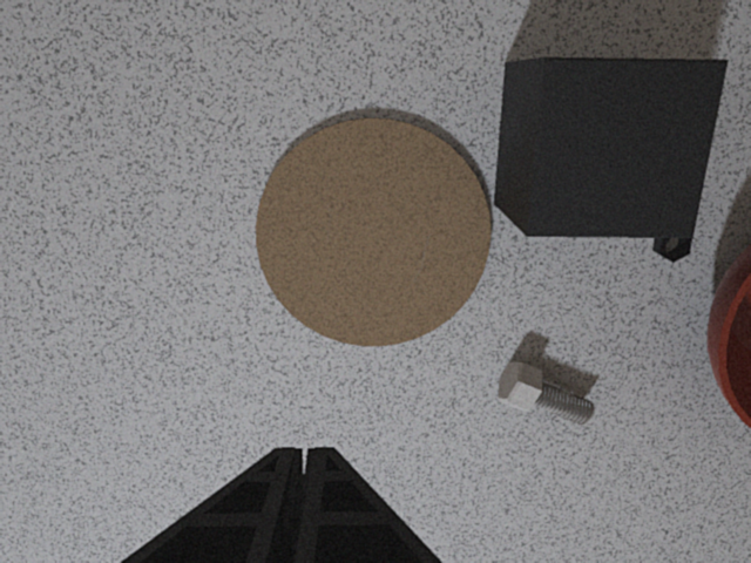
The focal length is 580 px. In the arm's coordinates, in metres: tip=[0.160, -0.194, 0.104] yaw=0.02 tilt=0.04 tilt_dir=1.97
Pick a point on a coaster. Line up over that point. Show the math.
Coaster: pixel (372, 232)
Going straight down, the gripper lands at: (340, 260)
Offset right in the picture ≈ 0.014 m
Offset up in the picture ≈ 0.013 m
Picture right, in the arm's axes = (cos(yaw), sin(yaw)) = (cos(0.02), sin(0.02)) = (1.000, 0.020)
Picture up, in the arm's axes = (-sin(yaw), cos(yaw)) = (-0.020, 1.000)
Move = offset right * picture right + offset up * picture up = 0.014 * (1.000, 0.020) + 0.013 * (-0.020, 1.000) = (0.014, 0.013) m
New position = tip + move = (0.160, -0.194) + (0.014, 0.013) = (0.174, -0.181) m
Distance to move = sqrt(0.014^2 + 0.013^2) = 0.019 m
Lined up before the move (within 0.02 m)? 0.019 < 0.02, so yes
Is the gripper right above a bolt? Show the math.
Bolt: pixel (530, 391)
Going straight down, the gripper lands at: (340, 260)
Offset right in the picture ≈ 0.082 m
Offset up in the picture ≈ -0.054 m
Picture right, in the arm's axes = (cos(yaw), sin(yaw)) = (cos(0.02), sin(0.02)) = (1.000, 0.020)
Picture up, in the arm's axes = (-sin(yaw), cos(yaw)) = (-0.020, 1.000)
Move = offset right * picture right + offset up * picture up = 0.082 * (1.000, 0.020) + (-0.054) * (-0.020, 1.000) = (0.083, -0.052) m
New position = tip + move = (0.160, -0.194) + (0.083, -0.052) = (0.243, -0.246) m
Distance to move = sqrt(0.083^2 + (-0.052)^2) = 0.098 m
Lined up (within 0.02 m)? 0.098 >= 0.02, so no
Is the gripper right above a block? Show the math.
Block: pixel (606, 144)
Going straight down, the gripper lands at: (340, 260)
Offset right in the picture ≈ 0.085 m
Offset up in the picture ≈ 0.054 m
Picture right, in the arm's axes = (cos(yaw), sin(yaw)) = (cos(0.02), sin(0.02)) = (1.000, 0.020)
Picture up, in the arm's axes = (-sin(yaw), cos(yaw)) = (-0.020, 1.000)
Move = offset right * picture right + offset up * picture up = 0.085 * (1.000, 0.020) + 0.054 * (-0.020, 1.000) = (0.084, 0.056) m
New position = tip + move = (0.160, -0.194) + (0.084, 0.056) = (0.244, -0.138) m
Distance to move = sqrt(0.084^2 + 0.056^2) = 0.101 m
Lined up (within 0.02 m)? 0.101 >= 0.02, so no
